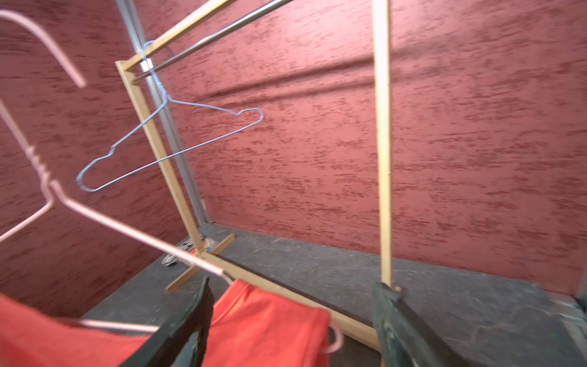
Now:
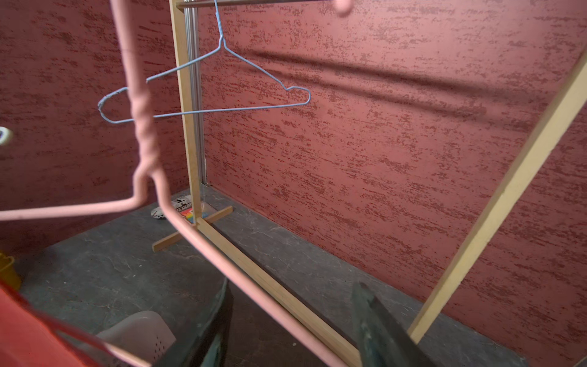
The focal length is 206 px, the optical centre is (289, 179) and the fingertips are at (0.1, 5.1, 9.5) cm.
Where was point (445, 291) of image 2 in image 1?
[383, 231]
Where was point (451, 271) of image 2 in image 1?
[380, 214]
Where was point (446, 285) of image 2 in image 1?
[382, 226]
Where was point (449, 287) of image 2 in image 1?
[384, 227]
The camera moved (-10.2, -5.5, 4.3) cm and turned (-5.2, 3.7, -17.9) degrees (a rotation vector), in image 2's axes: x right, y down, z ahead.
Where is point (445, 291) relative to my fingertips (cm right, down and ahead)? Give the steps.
In image 1: (383, 231)
Lens distortion: small
Without the rotation = (383, 231) rotated by (5.2, -3.7, 17.9) degrees = (349, 234)
Disparity in x = 349 − 445 = -96 px
Pixels from centre = 349 − 289 = 60 px
Depth = (focal length × move right − pixels from centre × move ahead) ÷ disparity = (206 × (-10.2) − 60 × 4.3) ÷ (-96) = (-2101.2 − 258) ÷ (-96) = -2359.2 ÷ (-96) = 24.6 cm
Right of the camera ≈ 18.6 cm
Down from the camera ≈ 12.5 cm
From the fingertips = (right, down, depth) − fingertips = (18.6, 12.5, 24.6) − (0.1, 5.1, 9.5) = (18.5, 7.4, 15.1) cm
Between the fingers? no
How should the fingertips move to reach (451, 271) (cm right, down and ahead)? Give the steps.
In image 1: (380, 214)
Lens distortion: small
Without the rotation = (380, 214) rotated by (5.2, -3.7, 17.9) degrees = (352, 218)
Disparity in x = 352 − 451 = -99 px
Pixels from centre = 352 − 289 = 63 px
Depth = (focal length × move right − pixels from centre × move ahead) ÷ disparity = (206 × (-10.2) − 63 × 4.3) ÷ (-99) = (-2101.2 − 270.9) ÷ (-99) = -2372.1 ÷ (-99) = 24.0 cm
Right of the camera ≈ 18.9 cm
Down from the camera ≈ 10.0 cm
From the fingertips = (right, down, depth) − fingertips = (18.9, 10.0, 24.0) − (0.1, 5.1, 9.5) = (18.8, 4.9, 14.5) cm
Between the fingers? no
